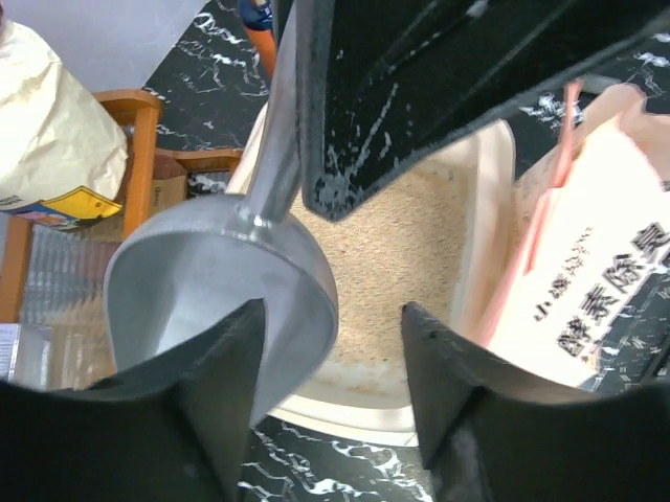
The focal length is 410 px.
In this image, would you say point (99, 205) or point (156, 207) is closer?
point (99, 205)

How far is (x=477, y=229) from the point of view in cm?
34.6

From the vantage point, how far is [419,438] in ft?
0.420

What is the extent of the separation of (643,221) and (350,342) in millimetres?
303

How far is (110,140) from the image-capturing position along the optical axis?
0.351 m

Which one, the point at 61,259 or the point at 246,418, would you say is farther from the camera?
the point at 61,259

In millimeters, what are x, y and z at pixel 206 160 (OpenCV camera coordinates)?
(-165, -120, 519)

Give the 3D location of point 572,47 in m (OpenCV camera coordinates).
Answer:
(0.043, -0.038, 0.073)

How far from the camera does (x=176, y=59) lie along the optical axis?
0.596 metres

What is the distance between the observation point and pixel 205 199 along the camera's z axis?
127mm

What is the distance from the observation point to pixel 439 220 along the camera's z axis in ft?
1.570

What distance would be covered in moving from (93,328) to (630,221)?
0.439 m

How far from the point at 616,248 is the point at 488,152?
0.537 feet

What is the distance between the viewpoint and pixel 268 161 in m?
0.110

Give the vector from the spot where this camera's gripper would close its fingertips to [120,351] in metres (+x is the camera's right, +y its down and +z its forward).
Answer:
(-0.080, 0.018, 0.004)

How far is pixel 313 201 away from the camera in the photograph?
0.098 metres

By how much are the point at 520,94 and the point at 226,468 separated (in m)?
0.112

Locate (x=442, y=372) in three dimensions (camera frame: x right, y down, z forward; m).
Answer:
(0.026, 0.029, 0.099)

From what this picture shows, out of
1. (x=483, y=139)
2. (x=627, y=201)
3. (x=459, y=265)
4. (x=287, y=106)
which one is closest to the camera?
(x=287, y=106)

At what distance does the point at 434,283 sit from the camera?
466 millimetres

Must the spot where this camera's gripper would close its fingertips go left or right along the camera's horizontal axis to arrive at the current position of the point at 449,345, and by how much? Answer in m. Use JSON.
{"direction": "right", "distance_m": 0.030}

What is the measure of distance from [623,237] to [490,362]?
0.752 feet

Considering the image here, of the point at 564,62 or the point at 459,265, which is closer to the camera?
the point at 564,62

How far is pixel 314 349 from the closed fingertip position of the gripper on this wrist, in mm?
17

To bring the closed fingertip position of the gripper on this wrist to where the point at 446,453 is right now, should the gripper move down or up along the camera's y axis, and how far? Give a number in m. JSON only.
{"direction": "down", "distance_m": 0.027}

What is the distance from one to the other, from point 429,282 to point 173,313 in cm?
35.2

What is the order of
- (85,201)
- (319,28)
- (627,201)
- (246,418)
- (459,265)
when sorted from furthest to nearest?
1. (459,265)
2. (85,201)
3. (627,201)
4. (246,418)
5. (319,28)
